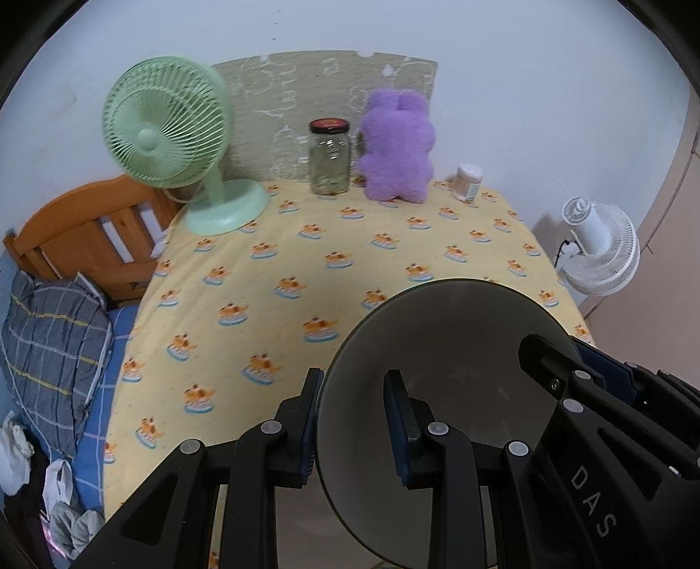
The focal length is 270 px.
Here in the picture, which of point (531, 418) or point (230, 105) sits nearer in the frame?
point (531, 418)

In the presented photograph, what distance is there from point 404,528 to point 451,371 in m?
0.083

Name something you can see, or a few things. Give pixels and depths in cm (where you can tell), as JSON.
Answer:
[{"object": "green desk fan", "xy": [173, 143], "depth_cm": 25.5}, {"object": "bed", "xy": [123, 341]}, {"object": "yellow patterned tablecloth", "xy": [306, 245], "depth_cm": 40.6}, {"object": "white floor fan", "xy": [601, 249]}, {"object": "dark lid", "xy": [330, 126], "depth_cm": 40.5}, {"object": "purple plush toy", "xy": [395, 147], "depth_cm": 42.6}]

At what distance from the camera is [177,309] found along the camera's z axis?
31.9cm

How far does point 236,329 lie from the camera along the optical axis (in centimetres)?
30.7

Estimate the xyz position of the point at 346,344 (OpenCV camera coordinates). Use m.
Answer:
(-0.002, 0.023, 0.101)

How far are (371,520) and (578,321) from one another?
45.7 cm

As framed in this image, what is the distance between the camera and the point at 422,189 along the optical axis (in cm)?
47.1

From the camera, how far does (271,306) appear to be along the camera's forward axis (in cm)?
33.1

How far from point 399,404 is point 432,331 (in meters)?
0.046

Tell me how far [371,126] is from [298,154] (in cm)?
17.0

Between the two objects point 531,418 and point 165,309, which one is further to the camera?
point 165,309

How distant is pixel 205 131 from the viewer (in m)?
0.265

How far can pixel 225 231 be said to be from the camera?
0.426m

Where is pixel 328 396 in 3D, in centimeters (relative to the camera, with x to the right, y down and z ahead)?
(-0.8, 4.0, 9.1)

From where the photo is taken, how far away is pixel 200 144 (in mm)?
276

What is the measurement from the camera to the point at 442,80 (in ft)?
1.321

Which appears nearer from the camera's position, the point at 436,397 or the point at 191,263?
the point at 436,397
